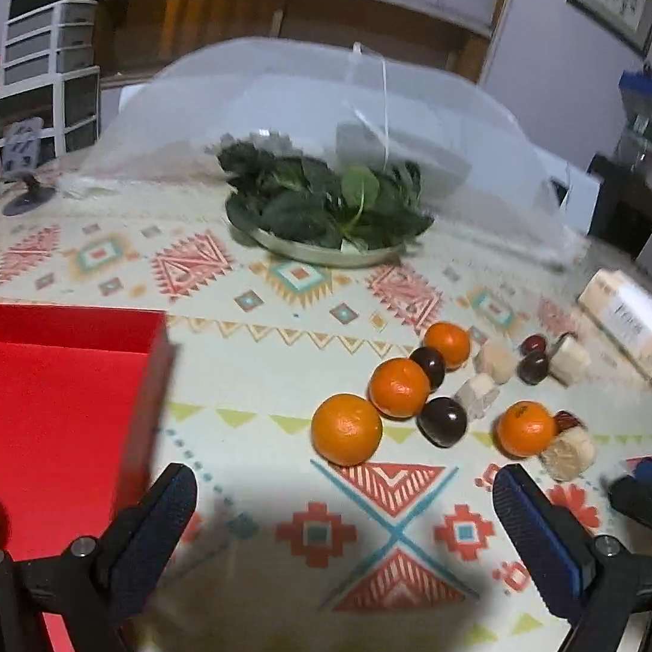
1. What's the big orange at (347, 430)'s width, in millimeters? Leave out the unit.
35
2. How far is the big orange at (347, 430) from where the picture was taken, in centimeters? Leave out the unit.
16.9
